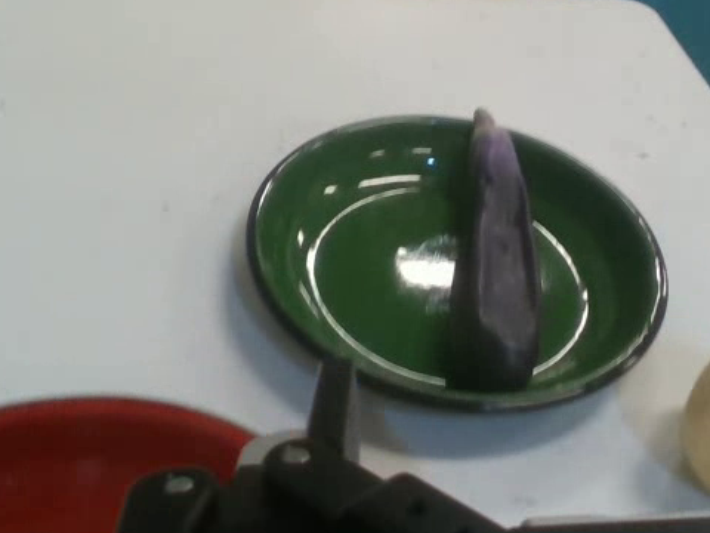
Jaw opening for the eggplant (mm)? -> 43 millimetres.
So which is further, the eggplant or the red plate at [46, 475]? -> The eggplant.
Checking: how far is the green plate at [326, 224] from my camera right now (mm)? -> 511 millimetres.
